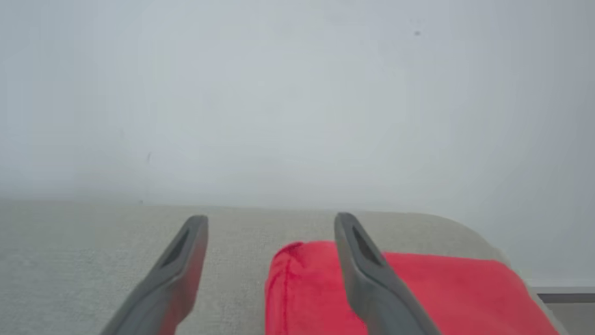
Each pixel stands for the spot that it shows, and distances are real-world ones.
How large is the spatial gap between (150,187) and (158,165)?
0.045 metres

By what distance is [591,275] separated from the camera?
2.248 feet

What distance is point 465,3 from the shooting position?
1.462 ft

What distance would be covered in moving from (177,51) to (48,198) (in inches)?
13.28

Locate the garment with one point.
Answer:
[450, 320]

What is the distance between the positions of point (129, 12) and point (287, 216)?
32.6cm

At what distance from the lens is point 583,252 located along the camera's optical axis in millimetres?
653

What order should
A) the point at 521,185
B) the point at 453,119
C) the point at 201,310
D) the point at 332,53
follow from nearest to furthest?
the point at 201,310
the point at 332,53
the point at 453,119
the point at 521,185

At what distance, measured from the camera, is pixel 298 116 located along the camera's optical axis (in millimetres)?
491

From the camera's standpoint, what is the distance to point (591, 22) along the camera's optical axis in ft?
1.527

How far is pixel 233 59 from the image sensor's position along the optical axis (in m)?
0.452

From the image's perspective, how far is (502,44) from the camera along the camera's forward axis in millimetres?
471

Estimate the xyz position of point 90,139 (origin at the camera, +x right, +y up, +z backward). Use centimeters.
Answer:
(-31.5, 4.3, -47.8)

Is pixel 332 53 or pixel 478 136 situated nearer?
pixel 332 53

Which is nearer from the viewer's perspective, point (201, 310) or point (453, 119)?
point (201, 310)

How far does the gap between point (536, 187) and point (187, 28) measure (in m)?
0.620

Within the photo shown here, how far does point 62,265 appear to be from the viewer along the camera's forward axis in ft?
0.899

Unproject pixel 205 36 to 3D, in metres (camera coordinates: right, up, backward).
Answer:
(-0.121, 0.169, -0.437)
